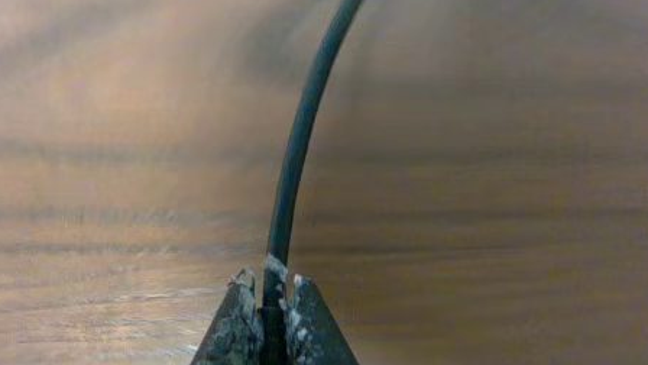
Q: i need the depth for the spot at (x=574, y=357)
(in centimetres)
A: 14.5 centimetres
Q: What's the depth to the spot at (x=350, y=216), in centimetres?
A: 15.4 centimetres
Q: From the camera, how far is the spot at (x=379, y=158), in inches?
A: 6.2 inches
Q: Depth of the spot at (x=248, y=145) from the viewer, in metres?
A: 0.159 metres
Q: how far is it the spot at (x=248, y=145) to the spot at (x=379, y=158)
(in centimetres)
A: 4.4 centimetres
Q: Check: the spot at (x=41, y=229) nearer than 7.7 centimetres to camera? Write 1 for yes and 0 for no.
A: 0
